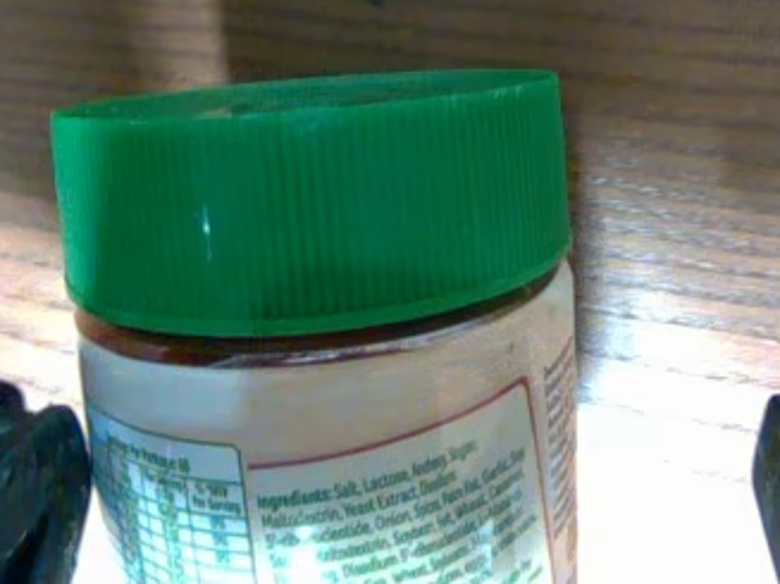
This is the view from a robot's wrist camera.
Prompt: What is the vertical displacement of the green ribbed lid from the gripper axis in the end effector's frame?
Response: 39 millimetres up

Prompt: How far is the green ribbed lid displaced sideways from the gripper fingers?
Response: 7 millimetres to the left

